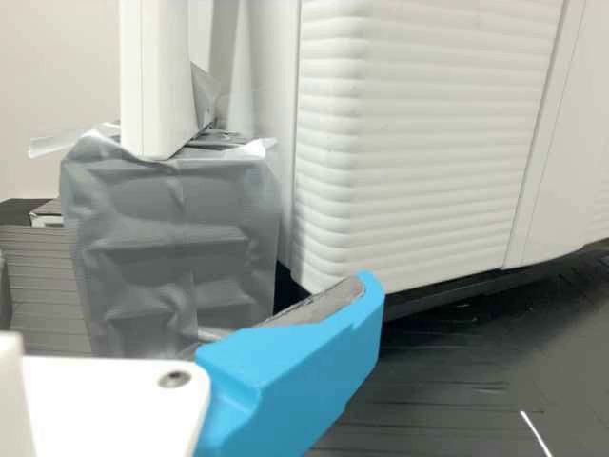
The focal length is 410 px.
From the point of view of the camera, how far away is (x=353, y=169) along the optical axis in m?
0.172

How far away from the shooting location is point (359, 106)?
16.3cm

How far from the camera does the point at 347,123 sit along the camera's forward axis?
0.165 m

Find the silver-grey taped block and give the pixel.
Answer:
(176, 248)
